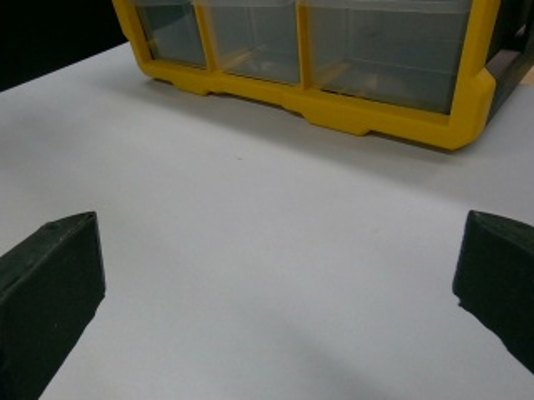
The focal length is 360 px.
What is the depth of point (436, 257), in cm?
18.3
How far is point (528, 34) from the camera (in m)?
0.26
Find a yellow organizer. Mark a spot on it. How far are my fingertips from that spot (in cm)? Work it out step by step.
Where the fingertips would meet: pixel (273, 220), depth: about 11.2 cm
Yellow organizer: pixel (403, 69), depth: about 24.4 cm
Ahead = object depth - fingertip depth = 24.4 - 11.2 = 13.2 cm
Right of the fingertips: about 9.8 cm
Down from the fingertips: about -9.5 cm
Distance = sqrt(ahead^2 + right^2 + down^2) = sqrt(13.2^2 + 9.8^2 + (-9.5)^2) = 19.0 cm
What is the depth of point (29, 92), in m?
0.53
